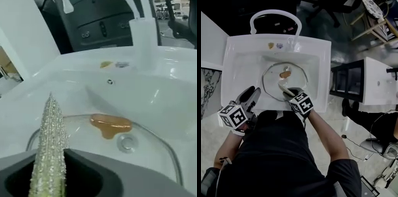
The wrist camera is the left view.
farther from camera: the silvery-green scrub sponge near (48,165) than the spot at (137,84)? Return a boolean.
False

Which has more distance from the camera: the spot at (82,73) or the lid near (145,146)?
That's the spot at (82,73).

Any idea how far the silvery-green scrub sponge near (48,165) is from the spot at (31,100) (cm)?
Around 35.5 centimeters.

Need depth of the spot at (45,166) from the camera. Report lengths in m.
Estimated at 0.057 meters.

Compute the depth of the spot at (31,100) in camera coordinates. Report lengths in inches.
Its depth is about 13.1 inches.

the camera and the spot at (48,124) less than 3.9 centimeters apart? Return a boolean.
False

